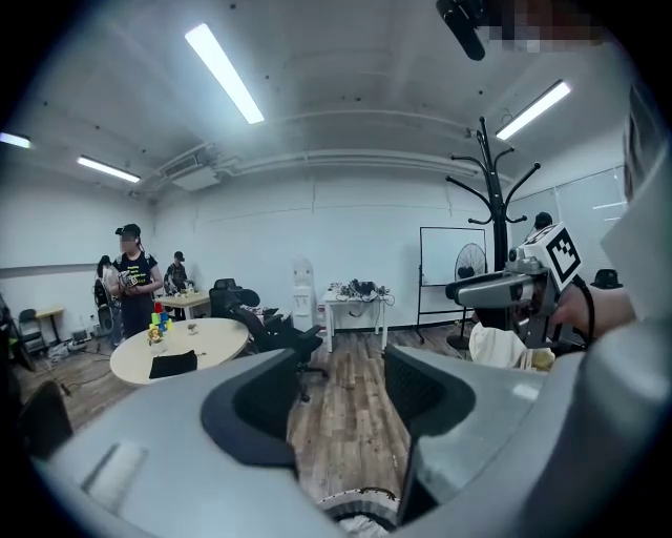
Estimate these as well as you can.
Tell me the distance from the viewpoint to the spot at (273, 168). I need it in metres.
Around 2.1 m
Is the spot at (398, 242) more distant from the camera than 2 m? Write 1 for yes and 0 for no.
1
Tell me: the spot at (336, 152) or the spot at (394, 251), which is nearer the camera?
The spot at (336, 152)
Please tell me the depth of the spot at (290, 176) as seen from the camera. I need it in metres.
Around 2.5 m
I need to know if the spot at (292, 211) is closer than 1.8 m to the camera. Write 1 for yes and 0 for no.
0
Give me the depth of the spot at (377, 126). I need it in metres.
Around 1.9 m
